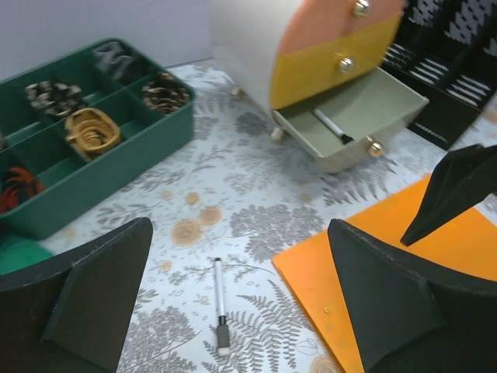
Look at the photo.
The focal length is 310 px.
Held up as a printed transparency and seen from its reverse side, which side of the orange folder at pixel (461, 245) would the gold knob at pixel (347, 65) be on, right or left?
right
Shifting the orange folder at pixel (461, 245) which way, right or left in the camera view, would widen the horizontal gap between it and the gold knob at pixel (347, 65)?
right
